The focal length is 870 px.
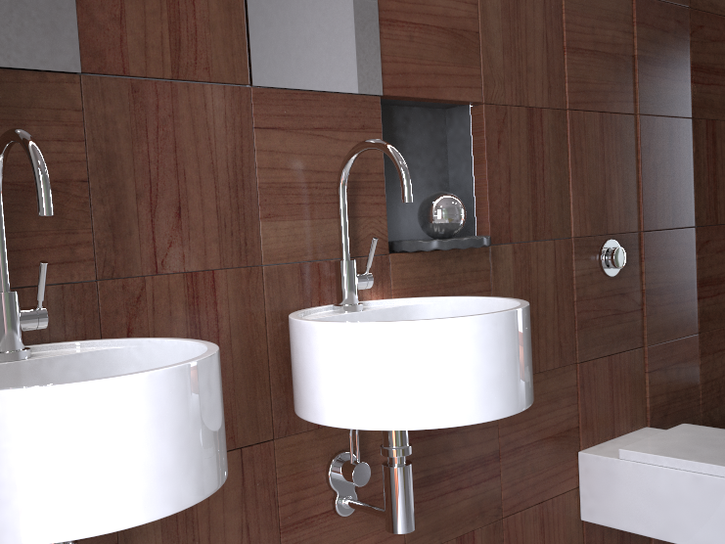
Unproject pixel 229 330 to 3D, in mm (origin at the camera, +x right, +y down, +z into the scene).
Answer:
(-232, 102, 1507)

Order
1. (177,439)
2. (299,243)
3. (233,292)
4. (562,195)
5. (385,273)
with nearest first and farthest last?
(177,439)
(233,292)
(299,243)
(385,273)
(562,195)

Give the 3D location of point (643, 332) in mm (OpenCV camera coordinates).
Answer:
(774, 166, 2406)

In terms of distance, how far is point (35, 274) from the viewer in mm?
1279

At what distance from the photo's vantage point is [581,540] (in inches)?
87.4

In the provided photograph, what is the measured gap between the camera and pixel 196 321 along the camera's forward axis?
1.46 metres

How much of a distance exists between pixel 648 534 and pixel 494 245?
0.79 meters

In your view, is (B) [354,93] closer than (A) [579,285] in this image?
Yes

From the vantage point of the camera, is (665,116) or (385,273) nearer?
(385,273)

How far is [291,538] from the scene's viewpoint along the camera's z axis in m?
1.60

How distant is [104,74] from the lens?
1362mm

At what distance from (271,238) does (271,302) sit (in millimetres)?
117

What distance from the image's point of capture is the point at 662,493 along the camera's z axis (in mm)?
2035

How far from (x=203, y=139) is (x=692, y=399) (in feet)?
5.80

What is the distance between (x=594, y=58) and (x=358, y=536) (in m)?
1.34

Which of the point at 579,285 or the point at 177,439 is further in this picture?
the point at 579,285

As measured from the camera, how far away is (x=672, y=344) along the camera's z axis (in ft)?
8.20

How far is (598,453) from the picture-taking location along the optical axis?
218 centimetres

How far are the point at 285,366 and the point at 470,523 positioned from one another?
0.64 meters

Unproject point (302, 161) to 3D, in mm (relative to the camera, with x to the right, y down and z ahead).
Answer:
(-111, -204, 1615)

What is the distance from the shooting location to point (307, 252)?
1.62 m

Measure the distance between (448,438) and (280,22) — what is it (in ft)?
3.06

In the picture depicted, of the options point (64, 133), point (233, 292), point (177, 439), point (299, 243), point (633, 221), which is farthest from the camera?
point (633, 221)
